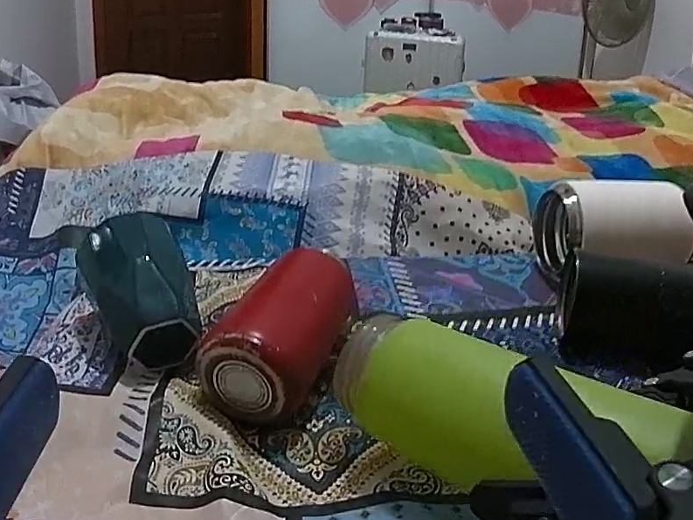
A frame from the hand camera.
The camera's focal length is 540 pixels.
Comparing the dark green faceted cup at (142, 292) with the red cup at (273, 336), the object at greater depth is the dark green faceted cup.
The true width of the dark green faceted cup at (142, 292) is 6 cm.
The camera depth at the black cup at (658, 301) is 27 cm.
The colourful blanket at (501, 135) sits 87 cm from the camera.
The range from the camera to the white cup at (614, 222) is 35 cm.
